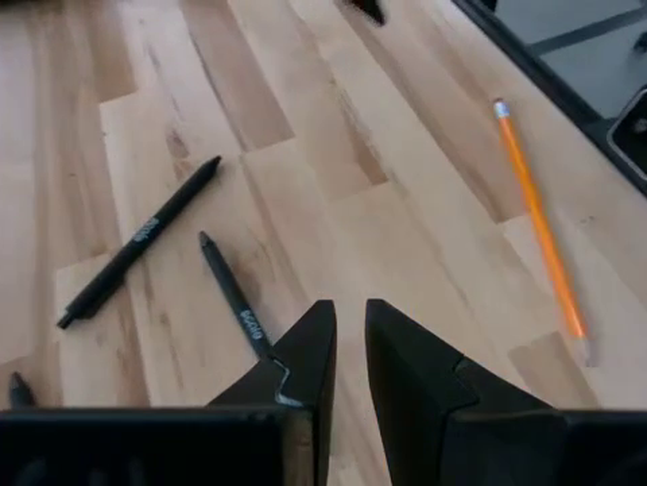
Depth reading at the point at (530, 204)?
0.271 m
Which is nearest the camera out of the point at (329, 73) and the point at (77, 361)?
the point at (77, 361)
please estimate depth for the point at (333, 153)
0.304 m
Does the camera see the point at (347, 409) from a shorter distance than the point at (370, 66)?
yes
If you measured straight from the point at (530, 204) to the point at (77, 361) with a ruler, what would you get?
0.281 m
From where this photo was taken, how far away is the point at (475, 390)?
0.063 m
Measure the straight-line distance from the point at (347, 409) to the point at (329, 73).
0.253 m
